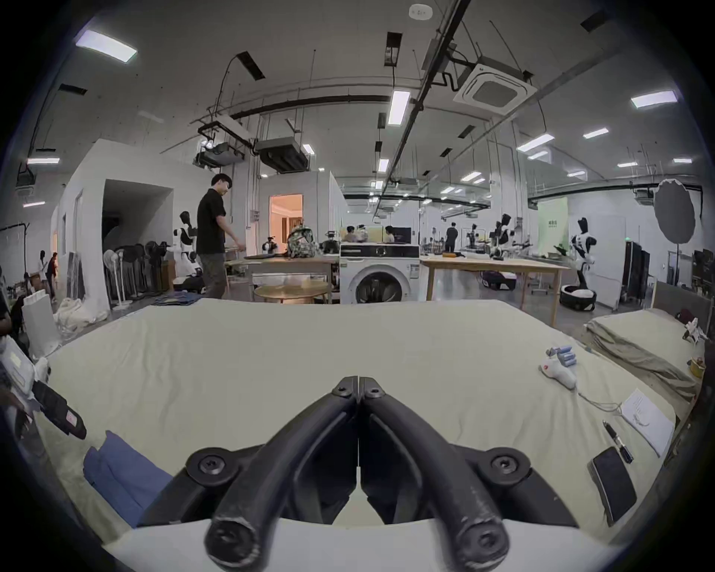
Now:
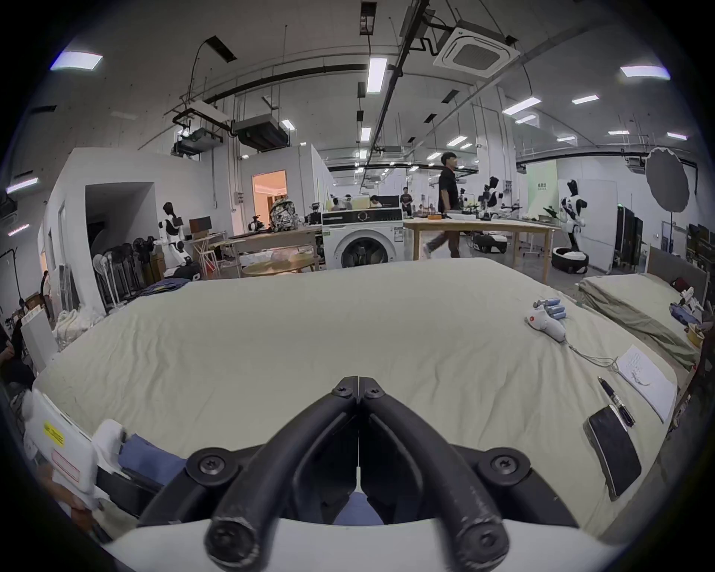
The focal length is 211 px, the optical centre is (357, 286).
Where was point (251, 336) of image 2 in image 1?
[273, 370]
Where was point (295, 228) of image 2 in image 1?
[311, 256]
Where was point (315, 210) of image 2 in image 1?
[330, 238]
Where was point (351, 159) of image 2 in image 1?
[367, 188]
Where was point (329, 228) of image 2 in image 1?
[346, 260]
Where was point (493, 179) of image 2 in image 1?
[505, 216]
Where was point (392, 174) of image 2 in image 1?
[405, 206]
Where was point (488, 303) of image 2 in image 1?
[504, 350]
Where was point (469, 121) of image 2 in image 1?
[483, 157]
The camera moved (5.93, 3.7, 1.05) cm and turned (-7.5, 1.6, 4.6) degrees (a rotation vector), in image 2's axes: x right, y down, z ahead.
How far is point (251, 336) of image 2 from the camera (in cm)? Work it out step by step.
Same point in image 1: (273, 370)
Lens distortion: too large to triangulate
Depth ≈ 48.6 cm
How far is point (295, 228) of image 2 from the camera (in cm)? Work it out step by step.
Same point in image 1: (311, 256)
Lens distortion: small
With the camera's turn undone = (311, 256) rotated by (7.5, -1.6, -4.6) degrees = (300, 231)
Shift in x = 300 - 295 = 5 px, too small to triangulate
Depth ≈ 168.7 cm
